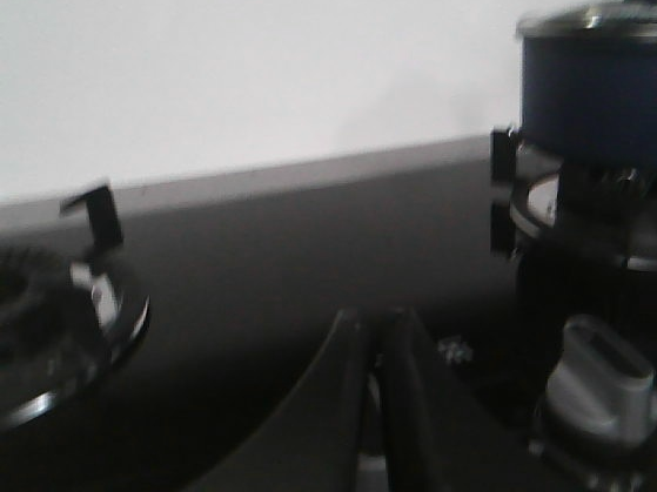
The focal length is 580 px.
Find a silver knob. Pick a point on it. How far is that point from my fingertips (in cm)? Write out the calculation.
Where the fingertips would meet: at (374, 351), depth: about 11.6 cm
Silver knob: at (602, 392), depth: about 22.3 cm
Ahead = object depth - fingertip depth = 22.3 - 11.6 = 10.7 cm
Right of the fingertips: about 8.7 cm
Down from the fingertips: about 4.6 cm
Straight-line distance = sqrt(ahead^2 + right^2 + down^2) = sqrt(10.7^2 + 8.7^2 + 4.6^2) = 14.5 cm
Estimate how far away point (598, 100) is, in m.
0.34
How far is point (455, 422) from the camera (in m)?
0.07
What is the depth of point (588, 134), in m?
0.35
